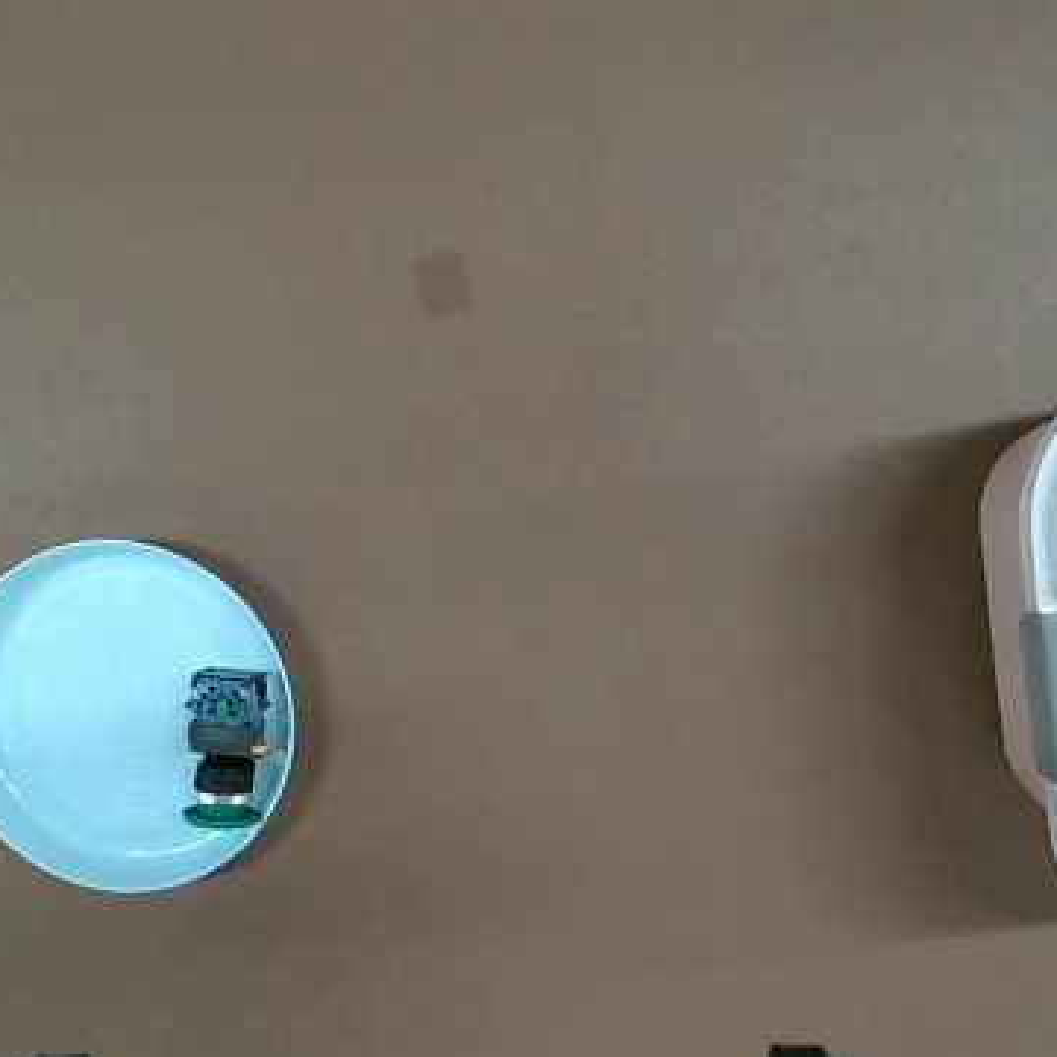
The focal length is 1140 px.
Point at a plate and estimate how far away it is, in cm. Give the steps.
Position in the image: (74, 659)
Edge pixels: (118, 541), (118, 891)
Apparent span = 891 - 541 = 350 px
Physical span ≈ 18.4 cm
Distance from the camera = focal length * physical span / apparent span = 1140 * 18.4 / 350 = 59.9 cm
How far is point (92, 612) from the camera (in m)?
0.591
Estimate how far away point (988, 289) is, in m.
0.543
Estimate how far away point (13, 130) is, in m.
0.561
